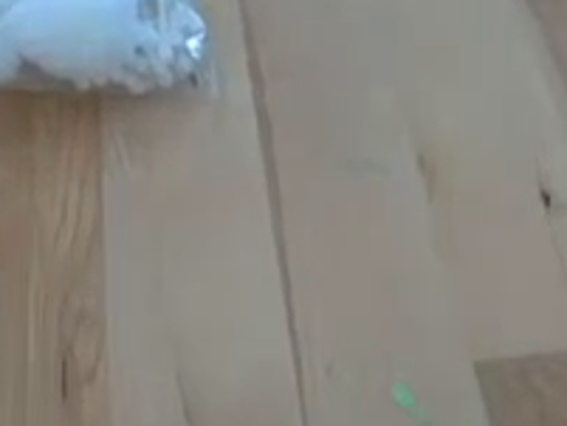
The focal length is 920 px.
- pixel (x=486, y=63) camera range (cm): 29.0
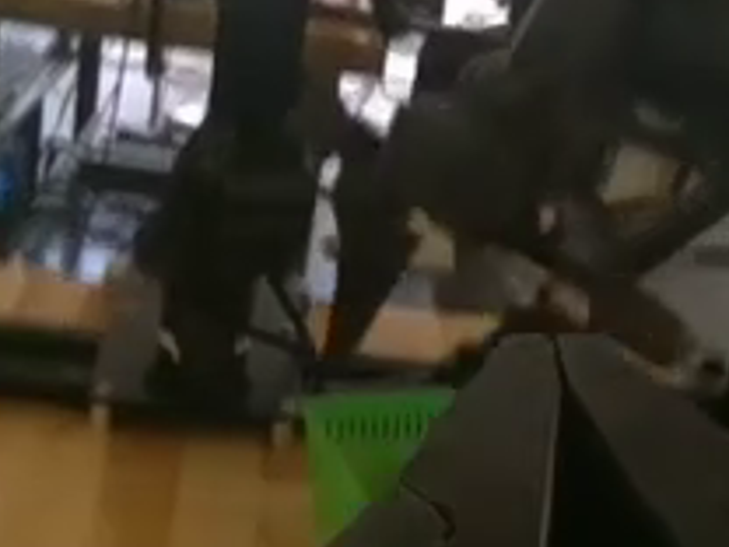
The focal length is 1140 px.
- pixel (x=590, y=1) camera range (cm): 40.9
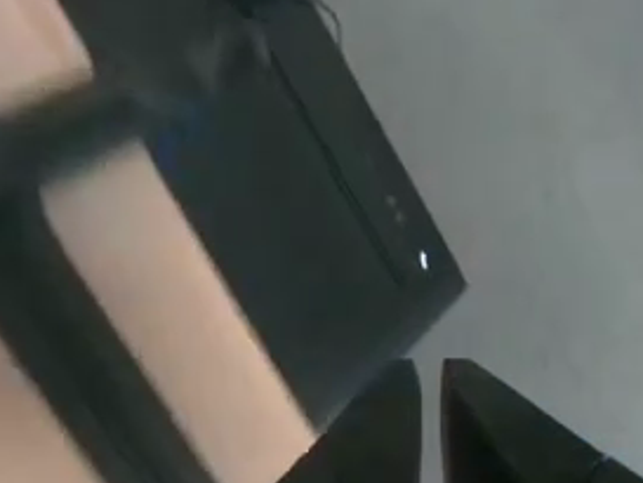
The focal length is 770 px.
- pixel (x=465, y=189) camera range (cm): 124.2
